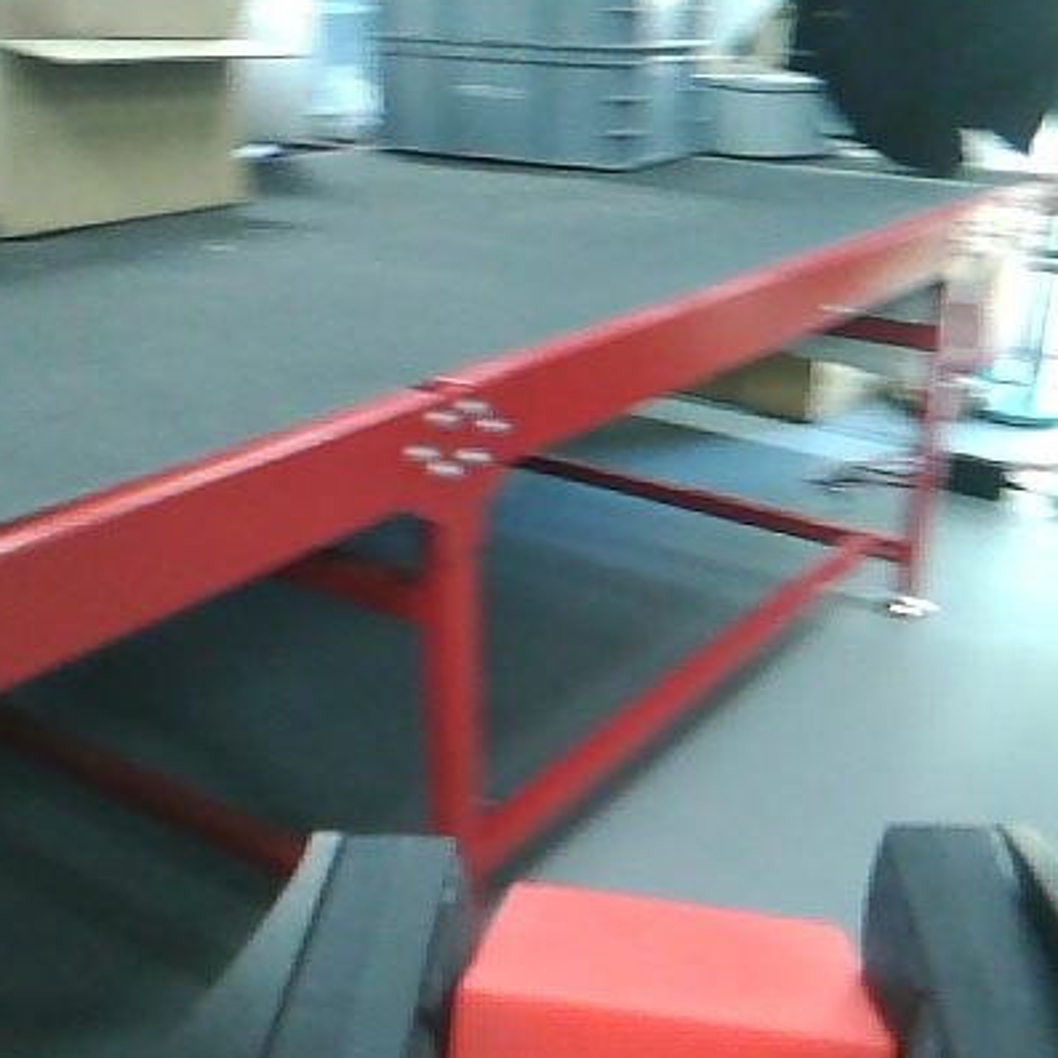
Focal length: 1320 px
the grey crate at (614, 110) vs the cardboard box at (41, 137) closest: The cardboard box.
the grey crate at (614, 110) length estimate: 1.8 ft.
